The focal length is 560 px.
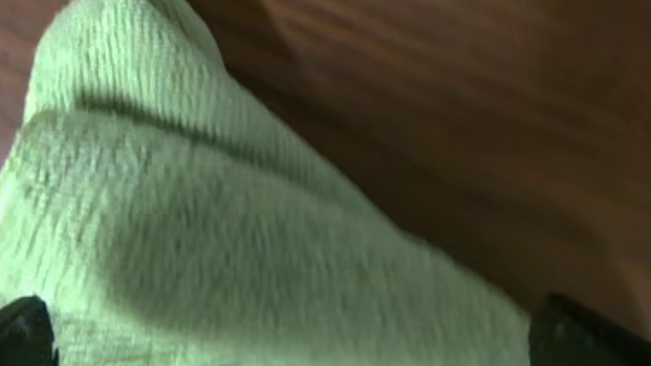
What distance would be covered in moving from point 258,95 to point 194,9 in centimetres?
3.0

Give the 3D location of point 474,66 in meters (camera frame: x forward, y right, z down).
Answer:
(0.162, 0.042, -0.034)

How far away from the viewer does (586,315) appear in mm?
87

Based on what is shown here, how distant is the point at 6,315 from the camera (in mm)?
82

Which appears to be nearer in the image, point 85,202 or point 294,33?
point 85,202

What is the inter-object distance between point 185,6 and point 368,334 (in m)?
0.094

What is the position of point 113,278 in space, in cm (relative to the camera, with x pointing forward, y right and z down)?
(11.7, -4.5, 2.0)

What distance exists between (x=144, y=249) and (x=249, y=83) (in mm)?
58

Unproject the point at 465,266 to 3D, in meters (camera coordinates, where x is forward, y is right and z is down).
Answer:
(0.165, 0.039, 0.023)

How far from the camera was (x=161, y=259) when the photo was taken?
0.122 metres

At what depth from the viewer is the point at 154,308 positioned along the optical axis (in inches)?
4.77

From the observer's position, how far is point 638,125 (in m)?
0.168

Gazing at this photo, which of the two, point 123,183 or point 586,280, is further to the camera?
point 586,280

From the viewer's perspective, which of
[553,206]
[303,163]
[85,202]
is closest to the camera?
[85,202]

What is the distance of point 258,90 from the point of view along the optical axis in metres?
0.156

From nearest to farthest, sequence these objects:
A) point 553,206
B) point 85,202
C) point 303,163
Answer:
1. point 85,202
2. point 303,163
3. point 553,206

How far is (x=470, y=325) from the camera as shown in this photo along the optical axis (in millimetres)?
152

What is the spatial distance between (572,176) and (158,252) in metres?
0.118

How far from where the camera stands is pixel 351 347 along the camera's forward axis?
0.139 metres

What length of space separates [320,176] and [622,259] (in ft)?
0.306

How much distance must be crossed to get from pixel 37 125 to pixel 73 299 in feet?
0.128

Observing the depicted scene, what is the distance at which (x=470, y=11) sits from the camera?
0.161 meters
